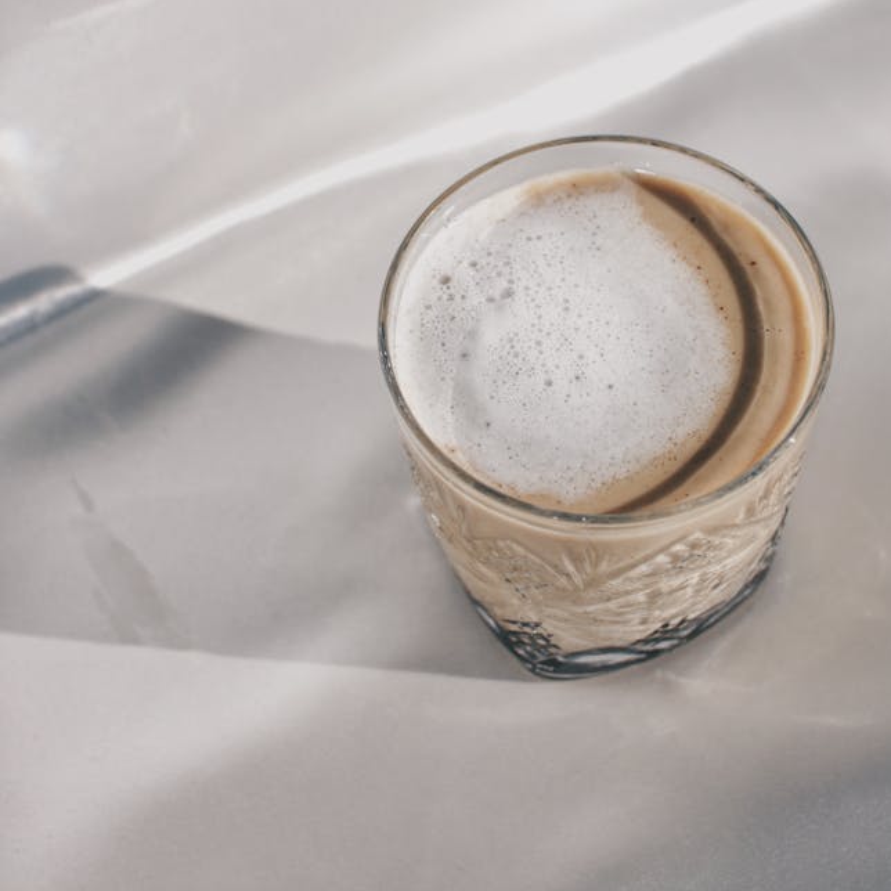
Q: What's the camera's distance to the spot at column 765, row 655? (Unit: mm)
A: approx. 465 mm
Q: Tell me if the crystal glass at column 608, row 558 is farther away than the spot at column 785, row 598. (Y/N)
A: N
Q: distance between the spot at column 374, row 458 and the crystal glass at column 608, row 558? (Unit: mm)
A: approx. 121 mm
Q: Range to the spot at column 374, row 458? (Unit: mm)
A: approx. 499 mm
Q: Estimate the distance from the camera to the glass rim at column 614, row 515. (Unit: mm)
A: approx. 383 mm
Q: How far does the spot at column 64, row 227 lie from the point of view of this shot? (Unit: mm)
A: approx. 537 mm
